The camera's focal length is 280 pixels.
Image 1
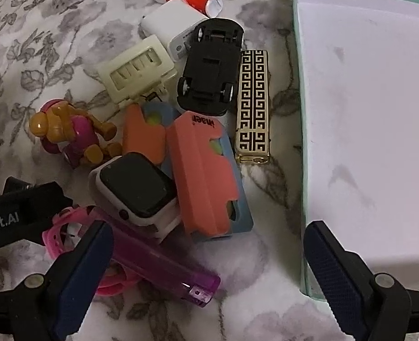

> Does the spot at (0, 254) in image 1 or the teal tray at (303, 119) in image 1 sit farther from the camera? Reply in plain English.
Of the spot at (0, 254) in image 1 and the teal tray at (303, 119) in image 1, the one with the larger depth is the spot at (0, 254) in image 1.
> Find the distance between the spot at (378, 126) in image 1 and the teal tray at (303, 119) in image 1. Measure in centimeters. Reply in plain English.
The 3D distance between the spot at (378, 126) in image 1 and the teal tray at (303, 119) in image 1 comes to 6.5 cm.
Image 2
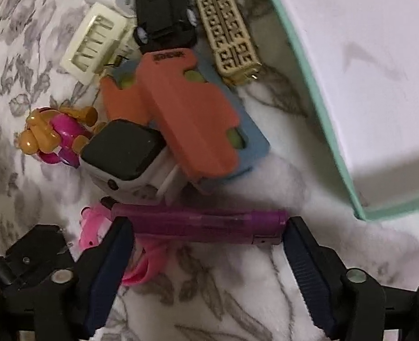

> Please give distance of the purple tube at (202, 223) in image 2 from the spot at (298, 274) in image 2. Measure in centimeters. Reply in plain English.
The estimated distance from the spot at (298, 274) in image 2 to the purple tube at (202, 223) in image 2 is 4.5 cm.
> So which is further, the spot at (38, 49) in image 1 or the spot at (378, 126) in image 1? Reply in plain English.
Of the spot at (38, 49) in image 1 and the spot at (378, 126) in image 1, the camera is farther from the spot at (38, 49) in image 1.
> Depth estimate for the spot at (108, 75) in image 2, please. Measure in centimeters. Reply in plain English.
The distance from the camera to the spot at (108, 75) in image 2 is 15.1 cm.
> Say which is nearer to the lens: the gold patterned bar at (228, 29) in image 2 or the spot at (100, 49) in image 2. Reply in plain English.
Comparing the gold patterned bar at (228, 29) in image 2 and the spot at (100, 49) in image 2, the smaller distance from the camera belongs to the gold patterned bar at (228, 29) in image 2.
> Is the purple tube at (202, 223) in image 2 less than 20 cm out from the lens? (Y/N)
Y
